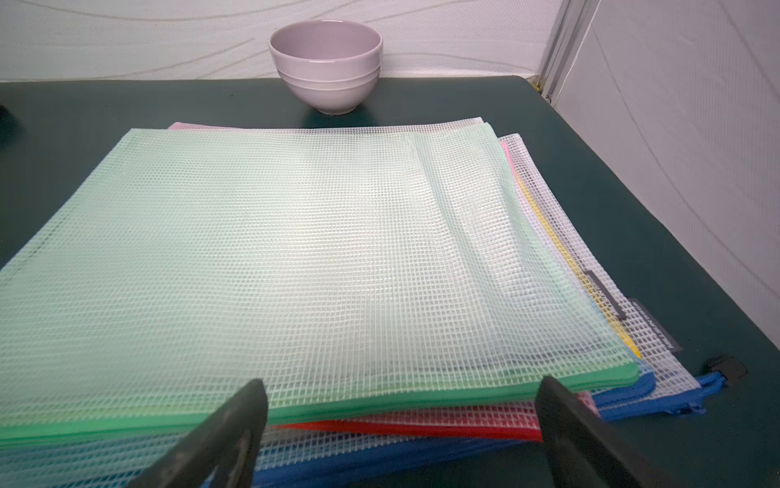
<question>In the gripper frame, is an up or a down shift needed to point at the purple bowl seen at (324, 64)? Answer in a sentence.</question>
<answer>In the gripper frame, the vertical direction toward the purple bowl seen at (324, 64) is up.</answer>
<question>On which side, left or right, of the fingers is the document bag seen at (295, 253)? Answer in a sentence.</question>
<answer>To grasp the document bag seen at (295, 253), the jaws have to slide left.</answer>
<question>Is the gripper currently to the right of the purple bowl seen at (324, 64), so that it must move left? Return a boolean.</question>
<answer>true</answer>
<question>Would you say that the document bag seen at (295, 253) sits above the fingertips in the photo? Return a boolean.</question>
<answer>True.</answer>
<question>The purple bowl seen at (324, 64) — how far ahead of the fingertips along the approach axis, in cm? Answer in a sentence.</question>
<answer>Measured along the approach axis, the fingertips are short of the purple bowl seen at (324, 64) by 23.3 cm.</answer>
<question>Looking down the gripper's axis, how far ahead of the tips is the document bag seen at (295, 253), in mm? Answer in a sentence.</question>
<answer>The document bag seen at (295, 253) lies ahead of the gripper tips, along the gripper axis, by 110 mm.</answer>
